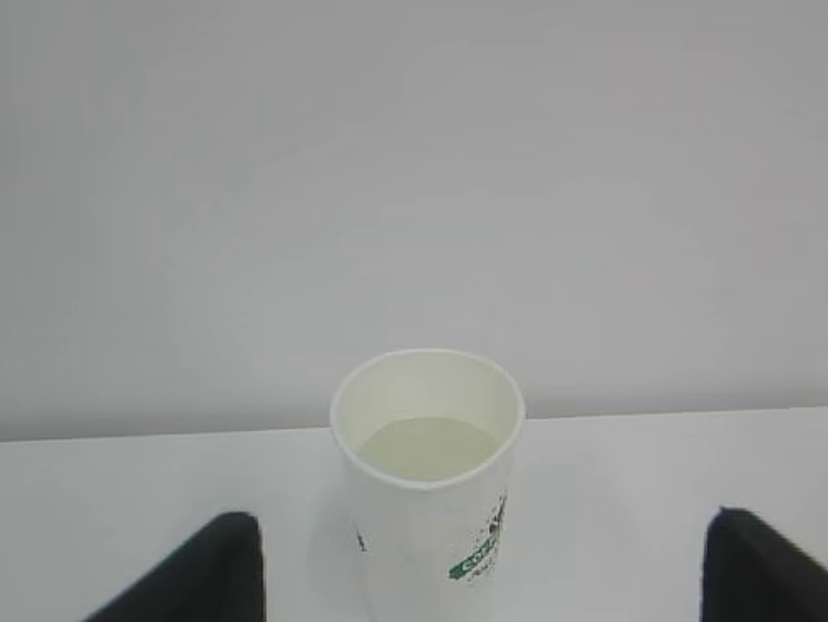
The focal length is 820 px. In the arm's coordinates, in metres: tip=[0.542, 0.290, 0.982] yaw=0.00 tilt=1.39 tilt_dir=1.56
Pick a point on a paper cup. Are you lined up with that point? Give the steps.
Paper cup: at (429, 492)
Going straight down, the gripper lands: below the image
Error right in the image ≈ -0.011 m
Error up in the image ≈ 0.143 m
Image right, in the arm's axes = (cos(yaw), sin(yaw)) = (cos(0.00), sin(0.00)) = (1.000, 0.000)
Image up, in the arm's axes = (-sin(yaw), cos(yaw)) = (0.000, 1.000)
Move = error right × image right + error up × image up = -0.011 × (1.000, 0.000) + 0.143 × (0.000, 1.000) = (-0.011, 0.143) m
Goal = tip + move = (0.542, 0.290) + (-0.011, 0.143) = (0.531, 0.433) m
Distance to move = √((-0.011)² + 0.143²) = 0.143 m
Lined up (within 0.02 m)? 0.143 ≥ 0.02, so no
